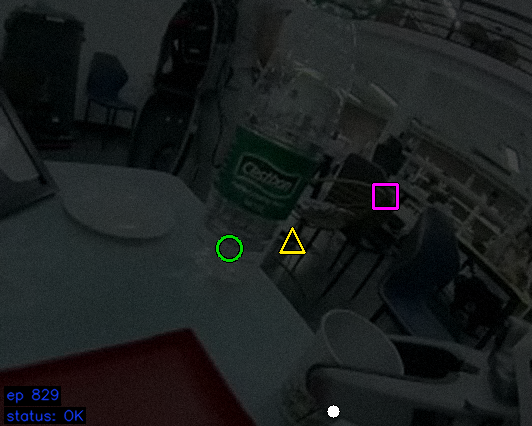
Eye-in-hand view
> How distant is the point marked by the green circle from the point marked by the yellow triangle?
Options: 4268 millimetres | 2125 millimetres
2125 millimetres
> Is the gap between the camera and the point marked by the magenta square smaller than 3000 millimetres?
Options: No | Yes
Yes
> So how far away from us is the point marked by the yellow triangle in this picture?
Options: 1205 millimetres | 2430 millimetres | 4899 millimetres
2430 millimetres
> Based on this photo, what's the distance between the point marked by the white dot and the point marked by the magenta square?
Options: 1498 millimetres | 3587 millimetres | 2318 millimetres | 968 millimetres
1498 millimetres
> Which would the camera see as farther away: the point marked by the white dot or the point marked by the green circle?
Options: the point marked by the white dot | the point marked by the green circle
the point marked by the green circle
